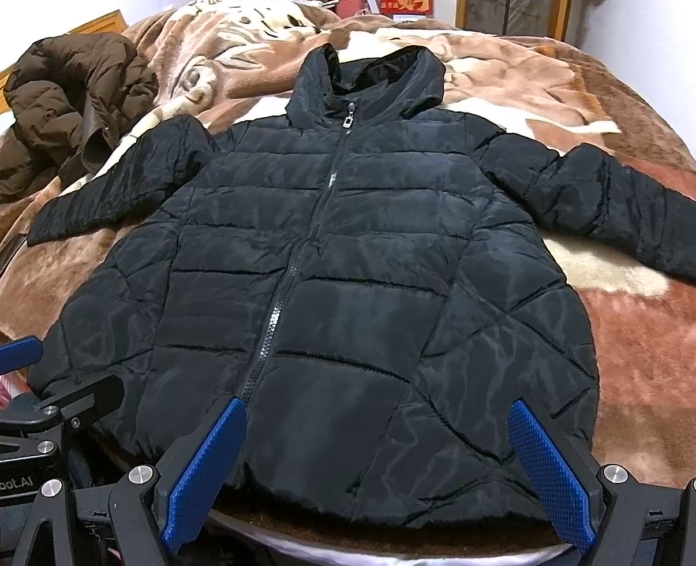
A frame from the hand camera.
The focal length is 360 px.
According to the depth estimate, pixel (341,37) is 0.75 m from the camera.
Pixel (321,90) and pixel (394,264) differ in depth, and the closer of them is pixel (394,264).
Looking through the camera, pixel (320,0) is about 1.73 m away.
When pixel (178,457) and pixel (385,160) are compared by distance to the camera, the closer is pixel (178,457).
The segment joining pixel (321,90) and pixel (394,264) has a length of 0.40 m.
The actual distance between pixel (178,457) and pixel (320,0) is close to 2.48 m.
